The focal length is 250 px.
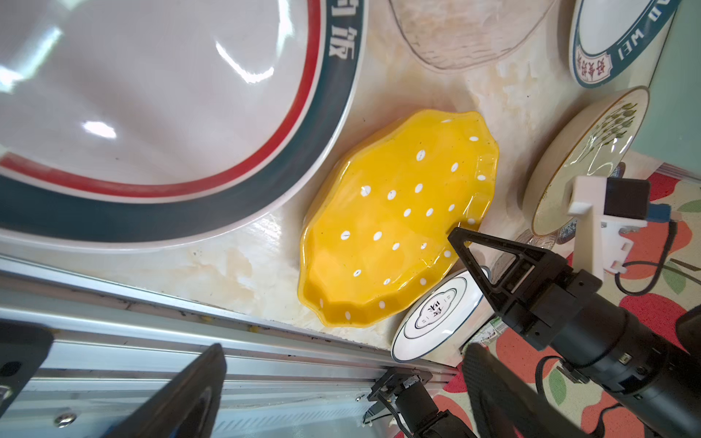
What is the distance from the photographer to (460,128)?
17.7cm

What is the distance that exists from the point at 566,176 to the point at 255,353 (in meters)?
0.441

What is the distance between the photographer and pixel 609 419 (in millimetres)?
512

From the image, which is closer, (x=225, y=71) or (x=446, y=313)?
(x=225, y=71)

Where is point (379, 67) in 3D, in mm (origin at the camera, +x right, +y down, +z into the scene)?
(20, -81, 145)

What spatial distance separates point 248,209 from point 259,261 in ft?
0.176

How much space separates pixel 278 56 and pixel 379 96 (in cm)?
6.6

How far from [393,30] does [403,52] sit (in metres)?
0.013

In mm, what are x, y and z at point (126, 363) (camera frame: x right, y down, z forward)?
(-148, 95, 166)

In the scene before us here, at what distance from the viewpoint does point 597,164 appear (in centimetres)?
33.7

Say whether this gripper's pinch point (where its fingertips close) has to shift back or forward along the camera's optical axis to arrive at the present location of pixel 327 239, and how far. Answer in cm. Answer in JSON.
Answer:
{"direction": "forward", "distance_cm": 8.7}

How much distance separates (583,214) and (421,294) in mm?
159

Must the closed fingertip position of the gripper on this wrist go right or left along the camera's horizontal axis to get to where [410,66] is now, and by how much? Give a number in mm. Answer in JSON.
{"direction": "right", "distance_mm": 42}

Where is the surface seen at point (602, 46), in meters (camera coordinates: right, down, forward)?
(0.240, -0.146, 0.227)

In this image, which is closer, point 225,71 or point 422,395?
point 225,71

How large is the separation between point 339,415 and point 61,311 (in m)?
0.408

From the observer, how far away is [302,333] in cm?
25.1

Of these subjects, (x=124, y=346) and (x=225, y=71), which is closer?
(x=225, y=71)

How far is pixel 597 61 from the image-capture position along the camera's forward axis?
0.752 feet

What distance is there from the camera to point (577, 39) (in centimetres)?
20.1

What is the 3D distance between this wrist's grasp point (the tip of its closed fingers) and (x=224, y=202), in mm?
92

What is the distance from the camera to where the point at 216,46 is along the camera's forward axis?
10.5 cm

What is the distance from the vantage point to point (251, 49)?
0.363ft

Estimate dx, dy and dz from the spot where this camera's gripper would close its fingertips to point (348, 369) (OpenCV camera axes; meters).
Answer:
(0.006, 0.151, 0.245)

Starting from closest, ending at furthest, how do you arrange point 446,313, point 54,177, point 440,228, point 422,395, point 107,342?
point 54,177, point 107,342, point 440,228, point 446,313, point 422,395

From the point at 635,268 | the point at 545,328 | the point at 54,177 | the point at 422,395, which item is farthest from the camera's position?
the point at 635,268

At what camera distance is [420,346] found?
39.3 centimetres
